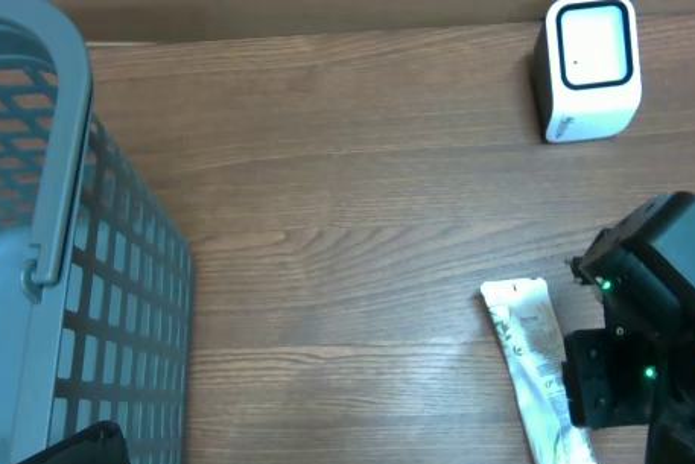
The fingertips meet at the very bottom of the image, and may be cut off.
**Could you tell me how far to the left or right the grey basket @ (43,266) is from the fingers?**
Something like 0.15 m to the left.

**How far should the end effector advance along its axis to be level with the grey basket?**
Around 0.13 m forward.

